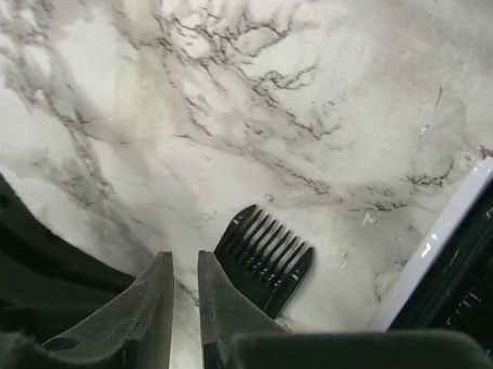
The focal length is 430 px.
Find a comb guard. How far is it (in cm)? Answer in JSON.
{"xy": [265, 256], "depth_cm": 22.8}
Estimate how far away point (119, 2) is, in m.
0.28
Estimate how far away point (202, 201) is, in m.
0.26
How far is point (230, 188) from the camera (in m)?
0.24
